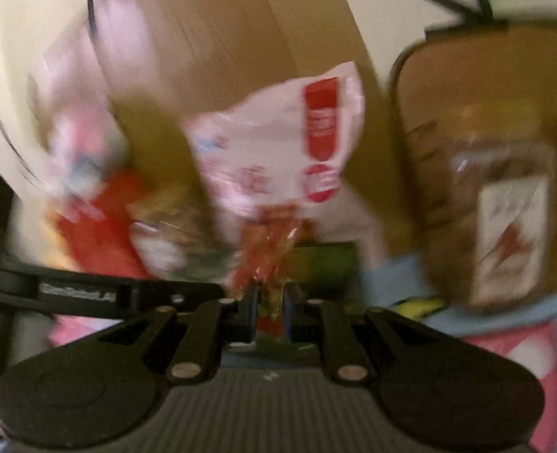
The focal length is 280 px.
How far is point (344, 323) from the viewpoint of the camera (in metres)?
0.082

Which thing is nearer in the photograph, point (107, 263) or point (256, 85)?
point (256, 85)

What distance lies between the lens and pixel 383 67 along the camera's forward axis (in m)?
0.274

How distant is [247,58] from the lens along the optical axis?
31.2 centimetres

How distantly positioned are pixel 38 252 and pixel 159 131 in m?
0.605

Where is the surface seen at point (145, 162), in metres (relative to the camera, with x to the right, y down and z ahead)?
(-0.230, -0.111, 0.442)

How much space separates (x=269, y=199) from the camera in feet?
1.018

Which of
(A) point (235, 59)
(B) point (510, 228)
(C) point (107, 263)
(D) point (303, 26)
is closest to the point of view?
(B) point (510, 228)

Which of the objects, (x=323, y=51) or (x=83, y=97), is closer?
(x=323, y=51)

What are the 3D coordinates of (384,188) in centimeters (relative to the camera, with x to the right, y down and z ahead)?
(13.2, -4.7, 33.2)

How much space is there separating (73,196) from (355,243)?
17.52 inches

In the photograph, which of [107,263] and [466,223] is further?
[107,263]

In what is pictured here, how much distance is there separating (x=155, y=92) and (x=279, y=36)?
0.694 feet

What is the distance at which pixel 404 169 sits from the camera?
0.319 metres

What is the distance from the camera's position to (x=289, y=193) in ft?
0.985

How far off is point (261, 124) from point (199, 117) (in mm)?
106

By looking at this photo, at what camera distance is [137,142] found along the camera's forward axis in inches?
16.87

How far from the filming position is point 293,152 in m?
0.302

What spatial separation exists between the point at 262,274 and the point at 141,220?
252 mm

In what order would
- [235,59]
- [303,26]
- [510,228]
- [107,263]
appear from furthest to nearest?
1. [107,263]
2. [235,59]
3. [303,26]
4. [510,228]

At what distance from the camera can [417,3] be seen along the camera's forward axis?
0.715 feet

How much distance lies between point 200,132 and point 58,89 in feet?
1.415

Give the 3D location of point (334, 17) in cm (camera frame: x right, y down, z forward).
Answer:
(6.7, -24.2, 25.9)
